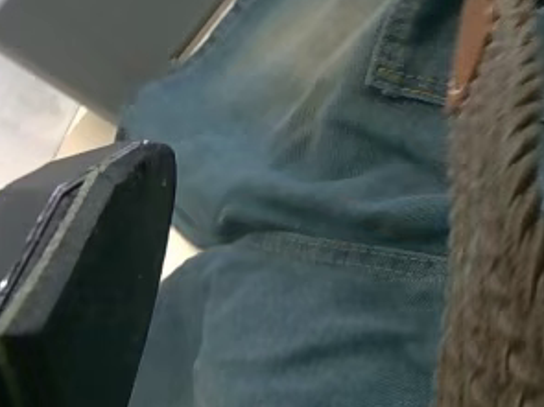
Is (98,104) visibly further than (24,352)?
Yes

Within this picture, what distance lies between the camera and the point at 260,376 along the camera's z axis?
1.015 ft

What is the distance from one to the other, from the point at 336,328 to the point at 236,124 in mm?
181

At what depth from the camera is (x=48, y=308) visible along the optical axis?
0.07 m

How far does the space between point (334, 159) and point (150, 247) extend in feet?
0.85

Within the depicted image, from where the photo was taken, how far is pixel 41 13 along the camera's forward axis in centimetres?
52.2

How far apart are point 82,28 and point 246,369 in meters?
0.32

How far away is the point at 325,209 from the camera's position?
0.33m

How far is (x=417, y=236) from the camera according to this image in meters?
0.29

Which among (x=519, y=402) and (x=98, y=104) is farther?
(x=98, y=104)

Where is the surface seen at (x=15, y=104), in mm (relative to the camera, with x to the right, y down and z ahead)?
(-209, -84, 627)

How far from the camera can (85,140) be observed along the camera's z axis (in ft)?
2.02

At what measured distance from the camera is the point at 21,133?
2.062ft

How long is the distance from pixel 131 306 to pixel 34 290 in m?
0.02

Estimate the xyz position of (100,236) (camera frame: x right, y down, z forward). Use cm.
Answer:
(-1.6, 0.3, 7.5)

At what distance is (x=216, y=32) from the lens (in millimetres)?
534

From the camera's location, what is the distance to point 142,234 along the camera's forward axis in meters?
0.09

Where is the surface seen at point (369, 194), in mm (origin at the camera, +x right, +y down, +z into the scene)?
(43, -4, 319)

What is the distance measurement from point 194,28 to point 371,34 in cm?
23.3

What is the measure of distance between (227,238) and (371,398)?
0.13 meters
